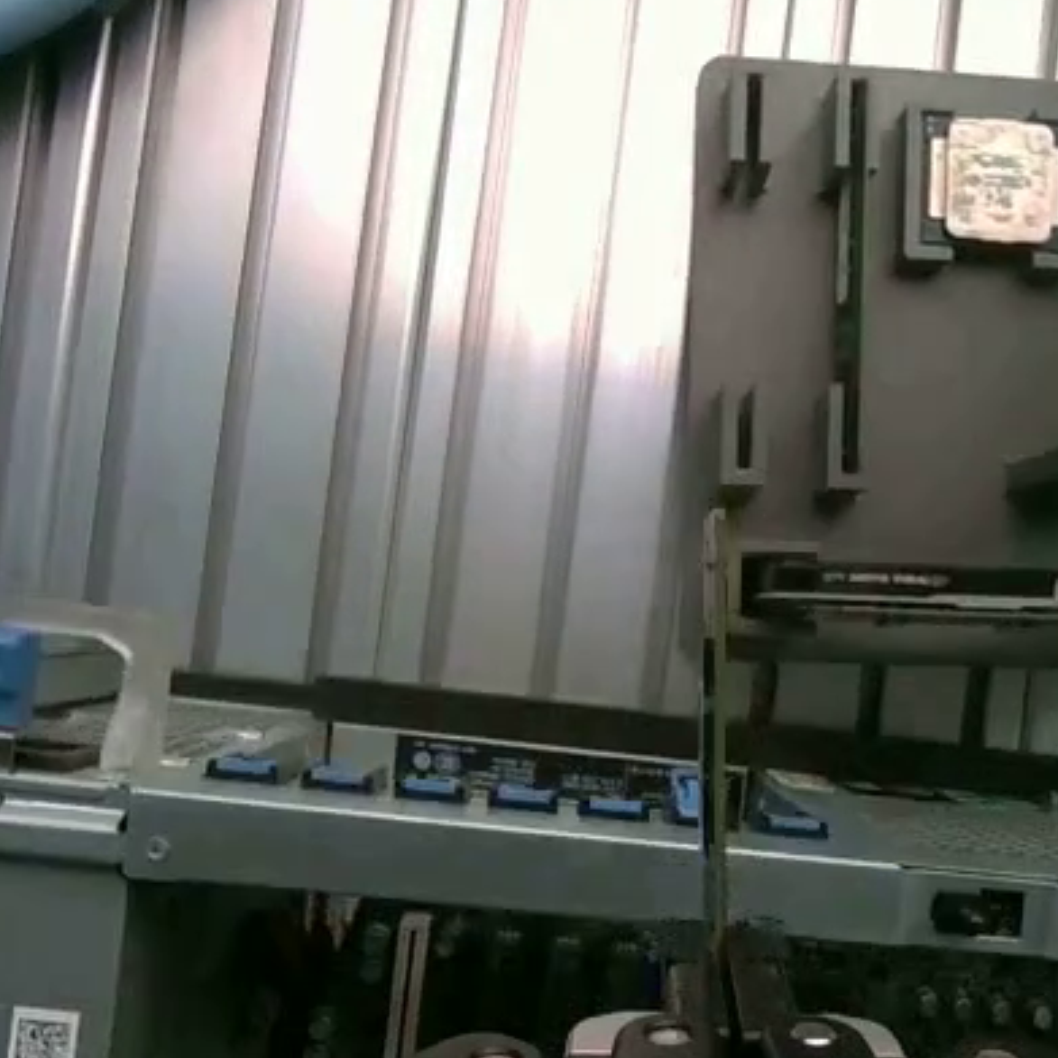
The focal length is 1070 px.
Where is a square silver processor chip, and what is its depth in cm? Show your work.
Pixel: (999, 171)
Edge pixels: (997, 120), (997, 242)
Span in pixels = 242 − 120 = 122 px
Real span ≈ 4.4 cm
Distance = focal length × real span ÷ span in pixels = 1070 × 4.4 ÷ 122 = 38.6 cm
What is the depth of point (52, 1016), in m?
0.211
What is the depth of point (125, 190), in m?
0.370
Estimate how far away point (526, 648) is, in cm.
37.8
